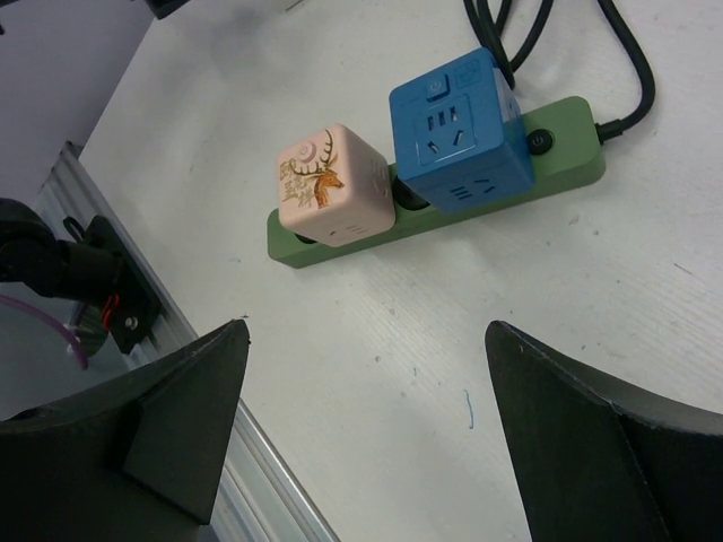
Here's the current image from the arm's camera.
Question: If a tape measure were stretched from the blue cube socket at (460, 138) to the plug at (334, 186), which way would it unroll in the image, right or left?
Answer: Left.

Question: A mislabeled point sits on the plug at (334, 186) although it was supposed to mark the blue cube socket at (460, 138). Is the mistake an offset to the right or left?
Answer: Left.

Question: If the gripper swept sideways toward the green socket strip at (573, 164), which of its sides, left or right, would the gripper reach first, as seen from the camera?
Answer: Left.

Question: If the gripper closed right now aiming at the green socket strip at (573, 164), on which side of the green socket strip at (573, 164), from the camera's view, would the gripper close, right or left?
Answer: Left.

